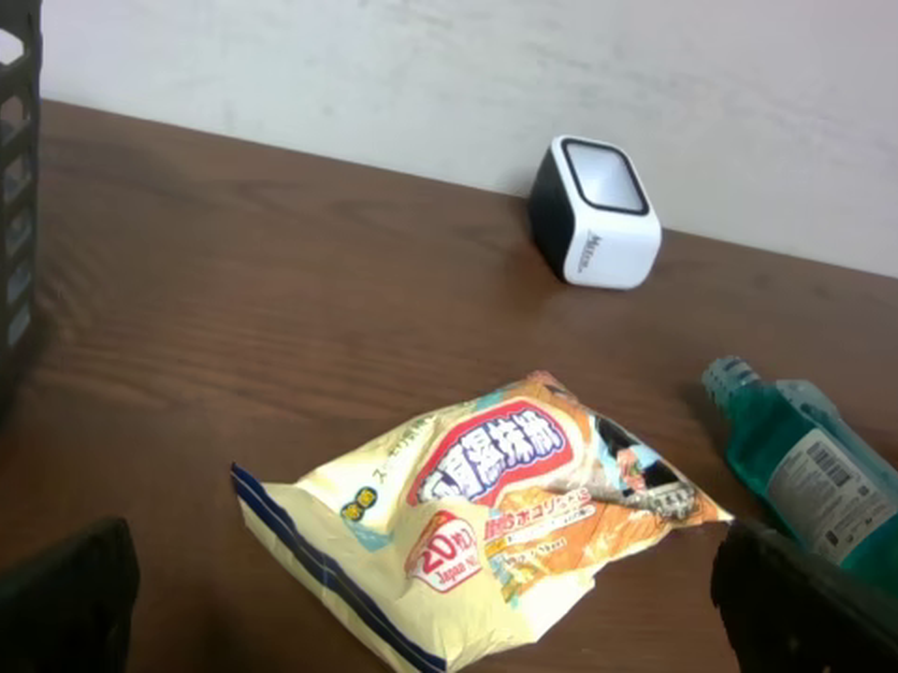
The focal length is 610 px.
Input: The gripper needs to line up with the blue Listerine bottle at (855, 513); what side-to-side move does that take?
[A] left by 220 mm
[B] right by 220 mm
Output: B
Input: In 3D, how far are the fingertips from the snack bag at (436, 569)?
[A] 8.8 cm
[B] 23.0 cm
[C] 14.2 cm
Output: C
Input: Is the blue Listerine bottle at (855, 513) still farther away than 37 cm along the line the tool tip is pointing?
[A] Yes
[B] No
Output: B
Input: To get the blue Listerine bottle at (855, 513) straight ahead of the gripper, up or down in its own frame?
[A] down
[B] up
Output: A
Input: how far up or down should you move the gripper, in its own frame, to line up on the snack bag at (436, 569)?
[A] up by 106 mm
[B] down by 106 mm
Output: B
